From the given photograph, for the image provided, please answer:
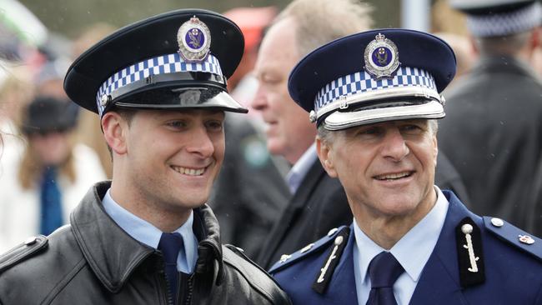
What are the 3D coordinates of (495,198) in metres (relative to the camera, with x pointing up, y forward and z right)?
(-0.28, 12.69, 1.37)

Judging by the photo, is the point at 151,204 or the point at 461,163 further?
the point at 461,163

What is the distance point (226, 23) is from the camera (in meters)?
8.77

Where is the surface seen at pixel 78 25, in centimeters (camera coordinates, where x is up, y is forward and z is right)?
(200, 3273, -303)

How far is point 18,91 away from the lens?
1080cm

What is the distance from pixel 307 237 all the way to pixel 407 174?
7.45ft

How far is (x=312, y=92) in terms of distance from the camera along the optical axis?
30.2ft

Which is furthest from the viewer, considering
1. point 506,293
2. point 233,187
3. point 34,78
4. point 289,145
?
point 34,78

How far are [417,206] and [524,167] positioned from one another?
4.20m

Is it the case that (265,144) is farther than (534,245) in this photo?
Yes

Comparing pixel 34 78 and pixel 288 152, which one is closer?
pixel 288 152

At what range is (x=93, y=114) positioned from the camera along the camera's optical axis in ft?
59.0

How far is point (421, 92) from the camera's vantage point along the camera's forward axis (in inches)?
337

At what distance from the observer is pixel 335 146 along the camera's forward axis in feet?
29.3

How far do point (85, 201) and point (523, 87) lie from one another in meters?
5.04

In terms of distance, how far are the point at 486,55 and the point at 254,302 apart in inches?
191

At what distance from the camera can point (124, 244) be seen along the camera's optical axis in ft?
26.5

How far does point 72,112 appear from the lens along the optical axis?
693 inches

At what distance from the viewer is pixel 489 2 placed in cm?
1309

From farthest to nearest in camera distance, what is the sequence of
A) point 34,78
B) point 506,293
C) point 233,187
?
point 34,78 > point 233,187 > point 506,293

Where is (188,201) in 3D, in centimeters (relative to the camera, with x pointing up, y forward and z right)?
(-19, 828, -33)

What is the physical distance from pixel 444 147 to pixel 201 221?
4.20 m

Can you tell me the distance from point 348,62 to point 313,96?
0.47m
